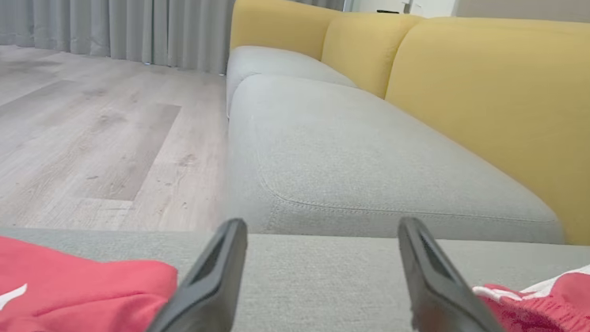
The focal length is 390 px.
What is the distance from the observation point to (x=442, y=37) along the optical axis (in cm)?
125.6

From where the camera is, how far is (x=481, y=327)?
0.067 m

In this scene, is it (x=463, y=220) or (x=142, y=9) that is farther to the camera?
(x=142, y=9)

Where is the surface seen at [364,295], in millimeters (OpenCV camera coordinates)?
(52, 97, 281)

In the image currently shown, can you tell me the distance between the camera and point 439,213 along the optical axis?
580mm

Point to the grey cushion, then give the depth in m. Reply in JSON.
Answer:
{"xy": [328, 310], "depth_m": 0.259}

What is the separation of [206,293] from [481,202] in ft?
2.067

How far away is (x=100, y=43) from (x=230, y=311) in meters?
3.697

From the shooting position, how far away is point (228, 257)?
0.286 feet

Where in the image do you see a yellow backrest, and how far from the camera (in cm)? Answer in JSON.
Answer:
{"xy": [588, 112], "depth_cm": 67.9}

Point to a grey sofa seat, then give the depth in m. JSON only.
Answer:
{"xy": [351, 166], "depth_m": 0.633}

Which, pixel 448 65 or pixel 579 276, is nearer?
pixel 579 276

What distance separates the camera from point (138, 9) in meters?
3.246

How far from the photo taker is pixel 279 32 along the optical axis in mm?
2663

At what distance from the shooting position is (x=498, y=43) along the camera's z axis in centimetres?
98.1

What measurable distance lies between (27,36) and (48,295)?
3.743 metres

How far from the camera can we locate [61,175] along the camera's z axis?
1224 millimetres

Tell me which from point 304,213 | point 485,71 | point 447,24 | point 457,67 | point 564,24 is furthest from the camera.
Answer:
point 447,24

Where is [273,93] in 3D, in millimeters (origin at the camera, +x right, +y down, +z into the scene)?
(-59, -202, 1121)

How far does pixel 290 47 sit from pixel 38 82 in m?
1.500
